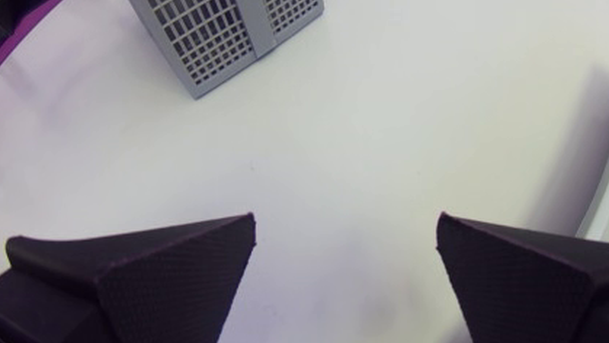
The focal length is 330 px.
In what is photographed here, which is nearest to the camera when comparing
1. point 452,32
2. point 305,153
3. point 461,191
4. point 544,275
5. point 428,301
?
point 544,275

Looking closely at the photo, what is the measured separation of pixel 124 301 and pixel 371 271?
14.7 centimetres

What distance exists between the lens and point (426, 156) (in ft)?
0.654

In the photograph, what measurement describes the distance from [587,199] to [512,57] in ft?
0.433

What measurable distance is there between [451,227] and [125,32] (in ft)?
1.367

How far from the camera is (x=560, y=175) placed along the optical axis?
17.1 cm

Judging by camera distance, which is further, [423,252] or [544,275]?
[423,252]

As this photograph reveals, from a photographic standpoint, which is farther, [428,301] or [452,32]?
[452,32]

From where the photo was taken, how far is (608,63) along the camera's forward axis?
0.641 ft

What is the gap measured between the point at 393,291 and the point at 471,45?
0.202 m

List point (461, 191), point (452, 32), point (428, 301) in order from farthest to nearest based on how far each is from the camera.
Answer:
point (452, 32) > point (461, 191) > point (428, 301)

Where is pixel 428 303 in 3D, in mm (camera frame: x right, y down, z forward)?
(65, 74, 162)

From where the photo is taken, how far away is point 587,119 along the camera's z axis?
18.1cm

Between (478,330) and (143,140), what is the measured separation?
266 mm

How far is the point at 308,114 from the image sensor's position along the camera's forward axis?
9.13 inches

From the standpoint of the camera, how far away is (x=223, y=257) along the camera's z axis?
0.090 meters

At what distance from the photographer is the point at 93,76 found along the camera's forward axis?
32.0 centimetres

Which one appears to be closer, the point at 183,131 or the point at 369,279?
the point at 369,279

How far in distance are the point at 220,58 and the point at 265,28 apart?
0.138 feet

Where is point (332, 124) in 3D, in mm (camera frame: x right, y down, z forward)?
(19, -32, 224)

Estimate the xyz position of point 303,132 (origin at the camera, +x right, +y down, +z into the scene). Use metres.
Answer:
(-0.001, -0.026, 0.226)

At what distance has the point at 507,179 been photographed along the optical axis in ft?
0.591

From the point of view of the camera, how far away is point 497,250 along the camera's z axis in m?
0.065
